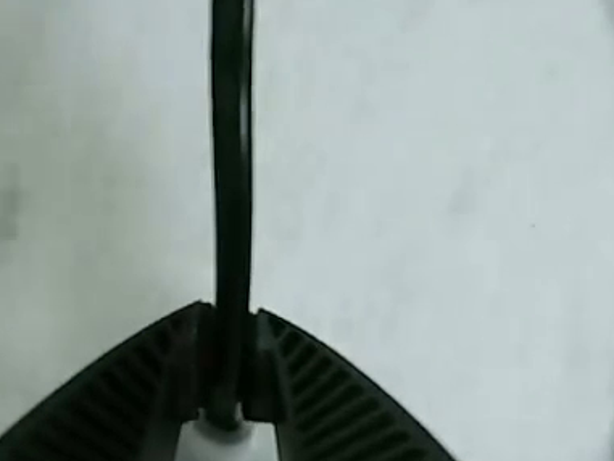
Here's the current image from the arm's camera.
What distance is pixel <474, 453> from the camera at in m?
approx. 0.193 m

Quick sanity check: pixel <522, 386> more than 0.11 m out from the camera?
yes

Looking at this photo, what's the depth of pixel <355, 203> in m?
approx. 0.190 m

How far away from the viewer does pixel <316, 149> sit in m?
approx. 0.188 m

